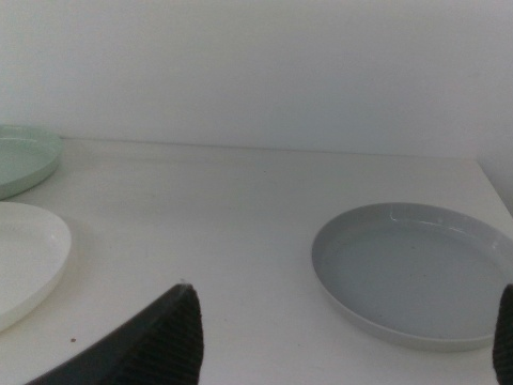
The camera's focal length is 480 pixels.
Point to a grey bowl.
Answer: (420,266)
